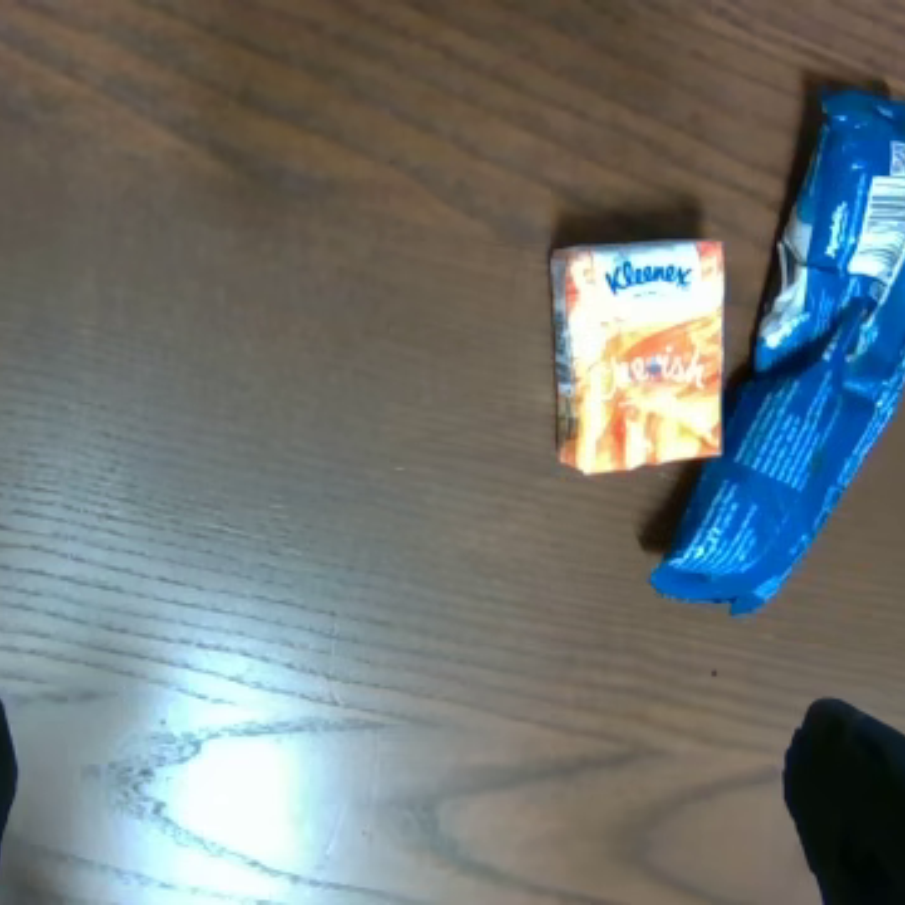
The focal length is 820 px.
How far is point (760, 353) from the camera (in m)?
0.294
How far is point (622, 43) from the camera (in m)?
0.271
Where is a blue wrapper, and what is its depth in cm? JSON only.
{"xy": [868, 227], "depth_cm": 27.2}
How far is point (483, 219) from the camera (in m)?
0.275
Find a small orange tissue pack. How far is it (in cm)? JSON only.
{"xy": [637, 292], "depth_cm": 26.1}
